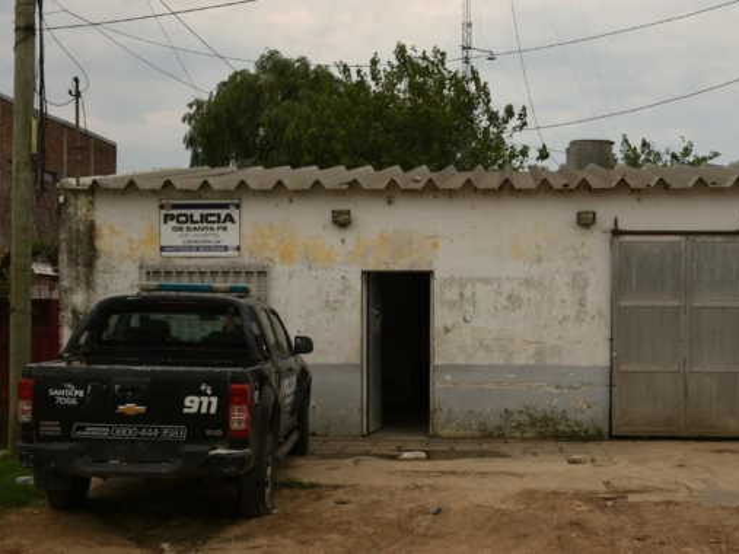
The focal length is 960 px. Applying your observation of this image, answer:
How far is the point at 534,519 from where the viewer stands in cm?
783

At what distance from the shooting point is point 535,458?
10.9m

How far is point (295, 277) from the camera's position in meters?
12.7

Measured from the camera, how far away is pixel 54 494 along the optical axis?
320 inches

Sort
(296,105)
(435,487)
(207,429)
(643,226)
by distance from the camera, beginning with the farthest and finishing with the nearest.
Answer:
(296,105) > (643,226) > (435,487) > (207,429)

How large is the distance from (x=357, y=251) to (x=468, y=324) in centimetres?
173

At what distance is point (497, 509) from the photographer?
8205mm

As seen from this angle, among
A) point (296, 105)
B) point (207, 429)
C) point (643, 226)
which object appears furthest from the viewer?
point (296, 105)

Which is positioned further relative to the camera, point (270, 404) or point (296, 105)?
point (296, 105)

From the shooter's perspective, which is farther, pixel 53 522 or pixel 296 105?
pixel 296 105

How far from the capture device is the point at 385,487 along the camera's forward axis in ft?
30.6

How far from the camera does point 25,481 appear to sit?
30.8ft

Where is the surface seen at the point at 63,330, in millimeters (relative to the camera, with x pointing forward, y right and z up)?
(12928, -4022, -701)

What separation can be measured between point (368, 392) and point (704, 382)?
436 cm

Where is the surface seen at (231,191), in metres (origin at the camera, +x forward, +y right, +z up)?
(12.62, -1.79, 1.11)

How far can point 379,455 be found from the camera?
36.9 ft

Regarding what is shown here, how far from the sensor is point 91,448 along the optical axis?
7.28 m

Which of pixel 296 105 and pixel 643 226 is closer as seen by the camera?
pixel 643 226

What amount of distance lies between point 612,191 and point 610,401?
2.69 m

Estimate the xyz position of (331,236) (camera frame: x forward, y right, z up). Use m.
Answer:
(12.60, -0.49, 0.52)

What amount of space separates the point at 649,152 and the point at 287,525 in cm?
3340

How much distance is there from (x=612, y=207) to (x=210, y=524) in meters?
6.77

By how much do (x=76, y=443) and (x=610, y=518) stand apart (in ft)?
14.0
